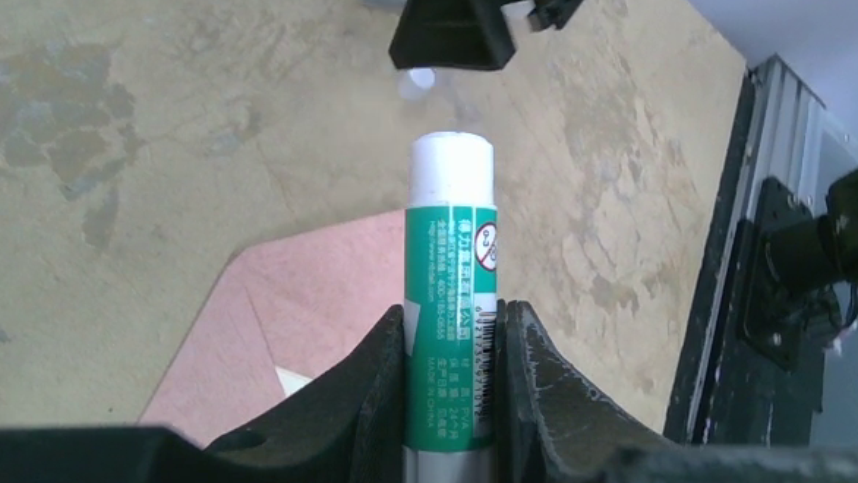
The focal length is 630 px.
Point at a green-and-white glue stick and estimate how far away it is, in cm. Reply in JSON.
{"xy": [451, 211], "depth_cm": 12.2}
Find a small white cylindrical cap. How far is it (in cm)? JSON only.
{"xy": [451, 155], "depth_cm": 12.5}
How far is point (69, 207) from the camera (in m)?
0.303
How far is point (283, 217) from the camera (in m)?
0.361
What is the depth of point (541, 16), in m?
0.289
